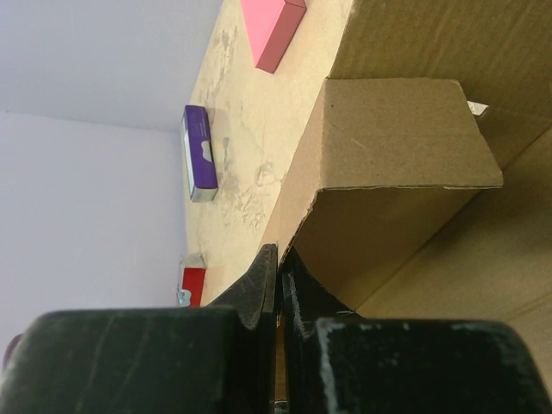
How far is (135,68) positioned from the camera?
2.302 feet

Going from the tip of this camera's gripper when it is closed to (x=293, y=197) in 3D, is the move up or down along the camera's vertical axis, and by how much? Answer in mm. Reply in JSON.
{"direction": "up", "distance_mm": 23}

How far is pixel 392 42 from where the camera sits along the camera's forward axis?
9.7cm

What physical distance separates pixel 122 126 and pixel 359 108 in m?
0.920

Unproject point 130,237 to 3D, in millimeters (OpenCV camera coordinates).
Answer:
(-360, 60, 799)

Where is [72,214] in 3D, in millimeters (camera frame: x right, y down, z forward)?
(-475, 5, 761)

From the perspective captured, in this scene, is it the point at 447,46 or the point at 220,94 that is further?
the point at 220,94

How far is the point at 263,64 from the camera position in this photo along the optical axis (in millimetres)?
375

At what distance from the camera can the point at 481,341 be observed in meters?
0.032

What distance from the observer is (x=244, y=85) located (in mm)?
477

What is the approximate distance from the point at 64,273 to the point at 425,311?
758mm

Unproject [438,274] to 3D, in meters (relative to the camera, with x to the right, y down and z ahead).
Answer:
(0.089, 0.036, 0.193)

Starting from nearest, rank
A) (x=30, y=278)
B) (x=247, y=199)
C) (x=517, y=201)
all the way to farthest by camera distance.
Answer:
(x=517, y=201)
(x=247, y=199)
(x=30, y=278)

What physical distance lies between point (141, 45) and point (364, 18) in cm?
68.2

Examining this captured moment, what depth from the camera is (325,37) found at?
29.7cm

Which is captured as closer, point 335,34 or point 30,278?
point 335,34

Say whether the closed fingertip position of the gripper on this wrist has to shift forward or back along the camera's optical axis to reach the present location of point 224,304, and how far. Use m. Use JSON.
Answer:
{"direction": "back", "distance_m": 0.067}

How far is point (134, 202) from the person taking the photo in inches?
32.65

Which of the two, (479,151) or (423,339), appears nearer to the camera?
(423,339)

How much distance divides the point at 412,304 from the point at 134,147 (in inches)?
33.33

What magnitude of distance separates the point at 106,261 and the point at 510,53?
2.695 feet

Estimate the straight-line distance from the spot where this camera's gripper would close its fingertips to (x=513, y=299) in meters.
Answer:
0.112

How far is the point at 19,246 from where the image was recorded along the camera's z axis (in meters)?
0.697

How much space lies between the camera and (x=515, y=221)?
0.157 metres

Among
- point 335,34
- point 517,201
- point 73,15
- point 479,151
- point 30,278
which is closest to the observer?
point 479,151

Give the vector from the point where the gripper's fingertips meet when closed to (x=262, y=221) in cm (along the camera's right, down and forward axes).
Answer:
(-2.3, -0.7, 26.8)

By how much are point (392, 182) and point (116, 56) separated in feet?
2.448
